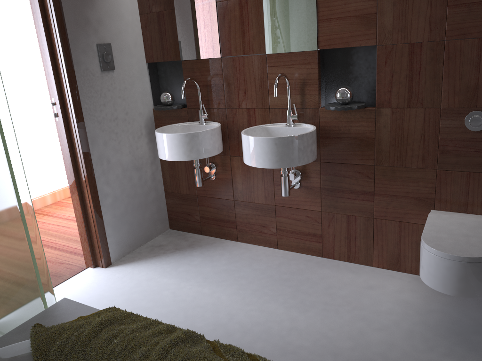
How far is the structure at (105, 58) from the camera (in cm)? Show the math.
Opposite edges: (103, 43), (108, 70)
Actual span: about 17.1 cm
Apparent span = sqrt((108 - 103)^2 + (70 - 43)^2) = 27 px
Focal length: about 420 px
Depth = focal length * actual span / apparent span = 420 * 17.1 / 27 = 266.0 cm
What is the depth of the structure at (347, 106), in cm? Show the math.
Opposite edges: (324, 106), (365, 105)
Actual span: about 23.0 cm
Apparent span = sqrt((365 - 324)^2 + (106 - 105)^2) = 41 px
Depth = focal length * actual span / apparent span = 420 * 23.0 / 41 = 235.6 cm
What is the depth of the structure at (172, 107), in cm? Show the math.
Opposite edges: (153, 108), (186, 105)
Actual span: about 23.3 cm
Apparent span = sqrt((186 - 153)^2 + (108 - 105)^2) = 33 px
Depth = focal length * actual span / apparent span = 420 * 23.3 / 33 = 296.5 cm
